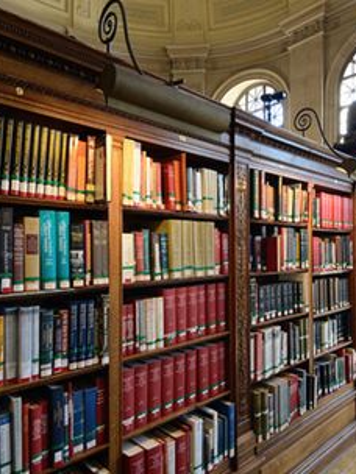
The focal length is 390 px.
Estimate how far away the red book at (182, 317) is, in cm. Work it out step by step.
Edge pixels: (182, 287), (184, 341)
True span ≈ 27.6 cm
Span in pixels = √((184 - 182)² + (341 - 287)²) = 54 px
Distance from the camera = focal length · true span / span in pixels = 390 · 27.6 / 54 = 199.3 cm
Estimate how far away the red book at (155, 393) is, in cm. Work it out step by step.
Edge pixels: (155, 358), (155, 419)
True span ≈ 28.9 cm
Span in pixels = 419 - 358 = 61 px
Distance from the camera = focal length · true span / span in pixels = 390 · 28.9 / 61 = 184.8 cm
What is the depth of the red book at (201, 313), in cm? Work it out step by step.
Edge pixels: (201, 285), (201, 335)
True span ≈ 27.2 cm
Span in pixels = 335 - 285 = 50 px
Distance from the camera = focal length · true span / span in pixels = 390 · 27.2 / 50 = 212.2 cm
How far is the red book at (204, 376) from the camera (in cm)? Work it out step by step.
Edge pixels: (203, 346), (204, 399)
True span ≈ 29.0 cm
Span in pixels = √((204 - 203)² + (399 - 346)²) = 53 px
Distance from the camera = focal length · true span / span in pixels = 390 · 29.0 / 53 = 213.4 cm
